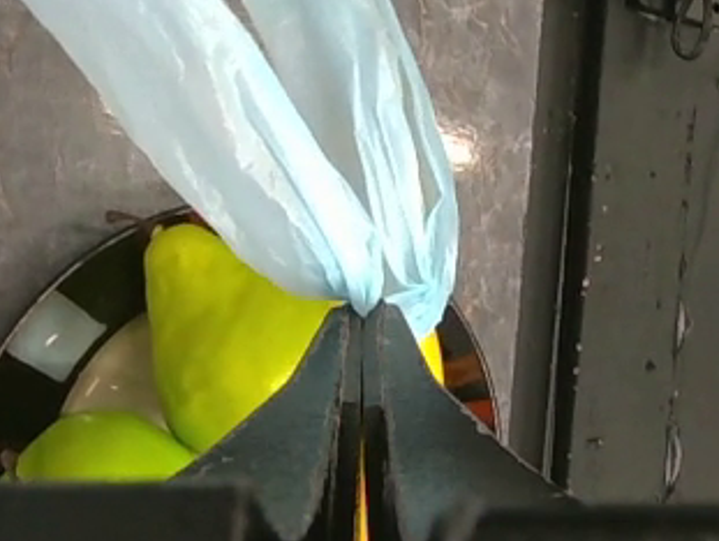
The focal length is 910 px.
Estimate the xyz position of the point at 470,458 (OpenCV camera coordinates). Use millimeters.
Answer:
(11, 18, 87)

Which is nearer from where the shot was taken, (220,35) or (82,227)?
(220,35)

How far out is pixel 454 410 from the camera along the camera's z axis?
0.332 feet

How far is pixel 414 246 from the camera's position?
150 millimetres

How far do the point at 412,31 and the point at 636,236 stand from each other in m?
0.160

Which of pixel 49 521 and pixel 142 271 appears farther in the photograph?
pixel 142 271

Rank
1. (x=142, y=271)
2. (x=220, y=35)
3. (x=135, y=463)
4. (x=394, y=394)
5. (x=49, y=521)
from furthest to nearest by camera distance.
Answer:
(x=142, y=271)
(x=135, y=463)
(x=220, y=35)
(x=394, y=394)
(x=49, y=521)

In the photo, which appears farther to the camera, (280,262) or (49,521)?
(280,262)

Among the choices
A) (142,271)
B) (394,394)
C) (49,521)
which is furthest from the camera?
(142,271)

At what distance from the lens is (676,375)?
0.477m

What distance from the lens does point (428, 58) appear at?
41.7 centimetres

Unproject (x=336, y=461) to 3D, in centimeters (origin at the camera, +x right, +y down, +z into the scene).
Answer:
(-0.2, 1.9, 9.0)

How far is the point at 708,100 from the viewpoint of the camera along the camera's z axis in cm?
48.1

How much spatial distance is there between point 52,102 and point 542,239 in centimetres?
24.1

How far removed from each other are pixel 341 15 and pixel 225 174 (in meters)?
0.044

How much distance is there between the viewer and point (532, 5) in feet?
1.442

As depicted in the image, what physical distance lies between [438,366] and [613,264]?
5.33 inches

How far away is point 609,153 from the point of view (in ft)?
1.504

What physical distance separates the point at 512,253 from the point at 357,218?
0.306m

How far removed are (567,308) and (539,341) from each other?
2.2cm

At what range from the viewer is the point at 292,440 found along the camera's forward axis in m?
0.091

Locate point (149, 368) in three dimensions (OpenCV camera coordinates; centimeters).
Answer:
(-8.1, 3.8, 35.5)

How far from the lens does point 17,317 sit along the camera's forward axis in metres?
0.350
